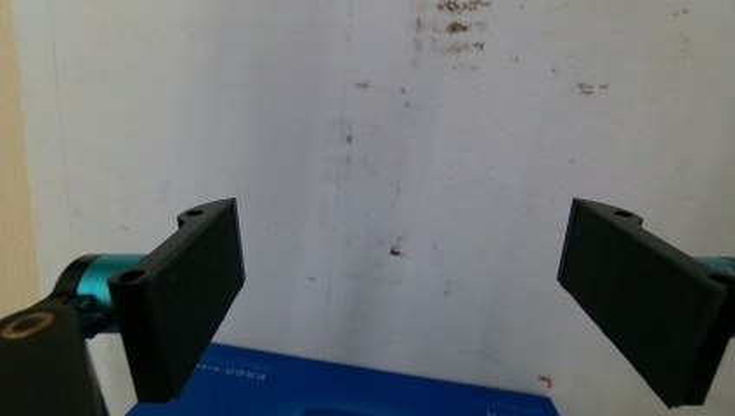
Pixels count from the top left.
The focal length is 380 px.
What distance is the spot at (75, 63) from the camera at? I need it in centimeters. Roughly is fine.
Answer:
I'd estimate 23 cm.
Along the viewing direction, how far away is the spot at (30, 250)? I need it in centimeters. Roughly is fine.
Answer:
That's 26 cm.
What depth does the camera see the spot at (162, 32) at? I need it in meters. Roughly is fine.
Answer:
0.22 m from the camera.
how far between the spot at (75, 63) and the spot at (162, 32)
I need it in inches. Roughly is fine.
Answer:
Somewhere around 2 in.
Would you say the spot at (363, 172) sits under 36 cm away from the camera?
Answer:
yes
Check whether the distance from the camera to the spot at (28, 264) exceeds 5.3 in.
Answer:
yes
